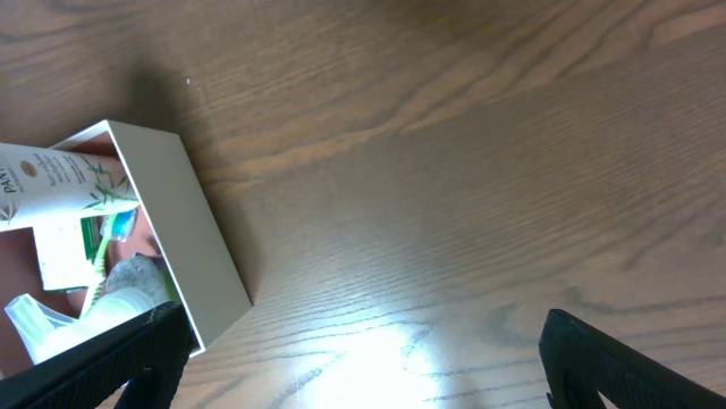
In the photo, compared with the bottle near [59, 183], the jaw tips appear lower.
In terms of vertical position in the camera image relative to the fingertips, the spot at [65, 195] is further up.
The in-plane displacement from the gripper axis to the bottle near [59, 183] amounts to 21.0 cm to the left and 2.2 cm down.
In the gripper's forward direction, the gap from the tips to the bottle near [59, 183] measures 16.3 cm.
